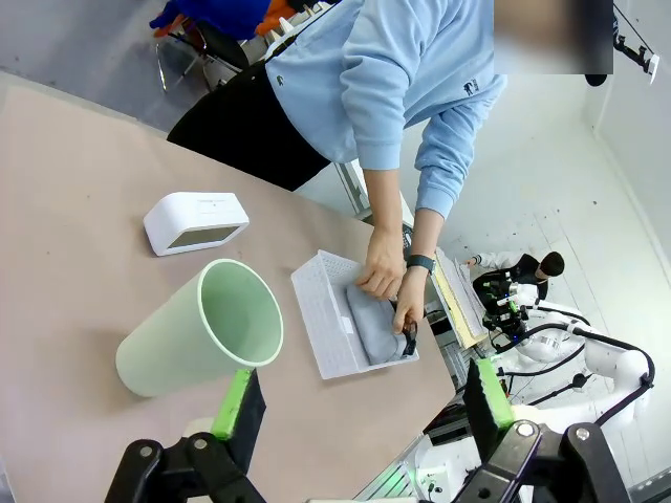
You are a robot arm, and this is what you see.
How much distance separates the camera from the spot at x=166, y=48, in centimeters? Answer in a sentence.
The range from the camera to the spot at x=166, y=48 is 217.6 cm.
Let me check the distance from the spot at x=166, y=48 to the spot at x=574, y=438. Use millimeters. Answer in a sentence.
The distance of the spot at x=166, y=48 from the spot at x=574, y=438 is about 2857 mm.
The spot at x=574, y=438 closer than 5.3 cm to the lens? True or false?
false
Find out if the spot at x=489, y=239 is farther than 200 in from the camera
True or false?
false
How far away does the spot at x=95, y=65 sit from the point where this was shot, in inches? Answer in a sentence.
The spot at x=95, y=65 is at a depth of 60.8 in.
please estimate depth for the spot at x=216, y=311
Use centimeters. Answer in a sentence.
The spot at x=216, y=311 lies at roughly 33.7 cm from the camera.
